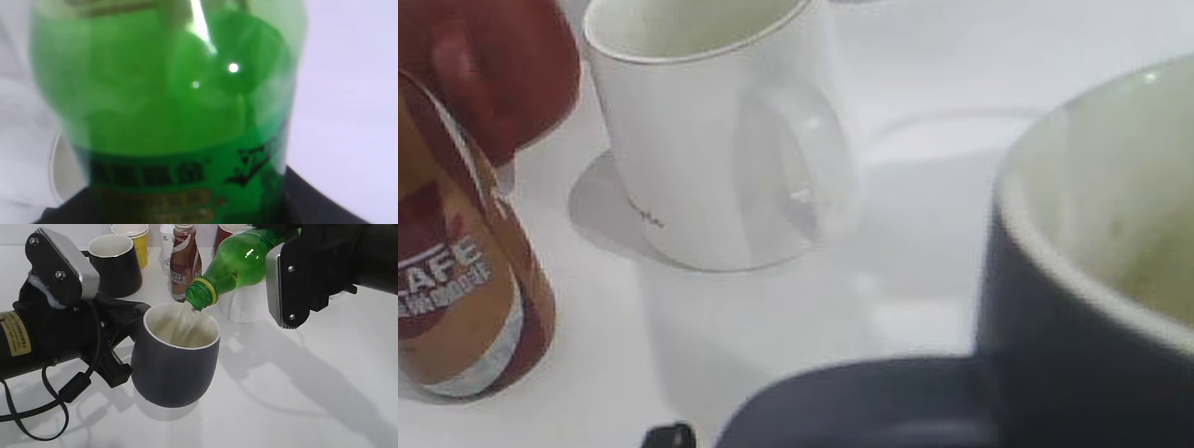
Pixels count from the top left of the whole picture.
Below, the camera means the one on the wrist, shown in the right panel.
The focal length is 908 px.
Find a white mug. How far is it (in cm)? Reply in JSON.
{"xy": [720, 96], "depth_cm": 27.7}
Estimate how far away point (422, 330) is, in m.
0.281
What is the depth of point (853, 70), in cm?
40.1
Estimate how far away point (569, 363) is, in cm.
30.8
